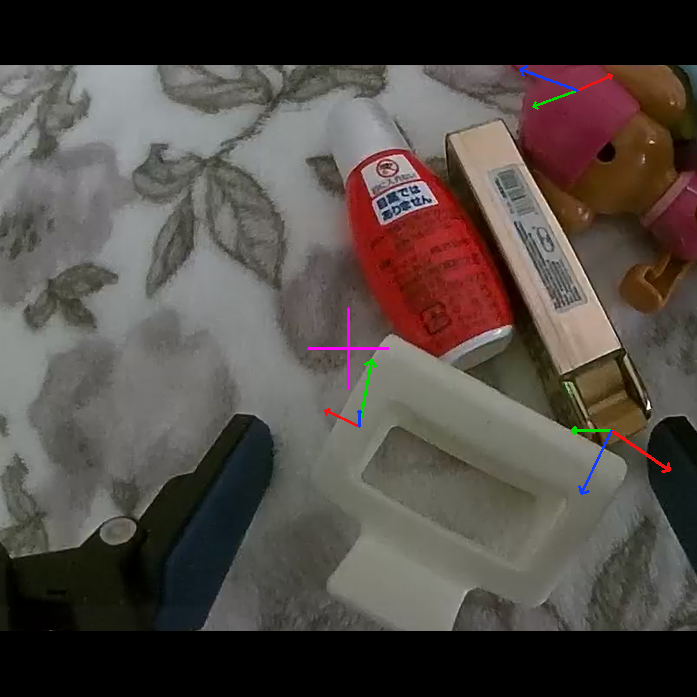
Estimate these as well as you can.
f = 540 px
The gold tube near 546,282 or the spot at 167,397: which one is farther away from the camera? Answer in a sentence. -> The spot at 167,397 is the more distant one.
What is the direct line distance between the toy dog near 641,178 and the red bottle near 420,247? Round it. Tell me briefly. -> About 5 cm, straight-line.
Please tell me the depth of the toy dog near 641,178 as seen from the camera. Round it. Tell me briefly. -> Somewhere near 10 cm.
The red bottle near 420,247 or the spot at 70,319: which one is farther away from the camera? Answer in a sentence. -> The spot at 70,319 is the more distant one.
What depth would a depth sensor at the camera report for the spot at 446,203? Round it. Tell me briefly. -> Roughly 12 cm.
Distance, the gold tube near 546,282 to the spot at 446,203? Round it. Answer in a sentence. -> They're about 3 cm apart.
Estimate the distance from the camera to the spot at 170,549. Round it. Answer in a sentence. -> I'd estimate 8 cm.
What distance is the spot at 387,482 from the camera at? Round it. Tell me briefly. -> 12 cm.
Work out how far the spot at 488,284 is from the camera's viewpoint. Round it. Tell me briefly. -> 11 cm or so.
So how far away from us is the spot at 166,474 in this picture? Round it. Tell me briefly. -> Approximately 13 cm.
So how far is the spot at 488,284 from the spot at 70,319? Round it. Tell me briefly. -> 12 cm
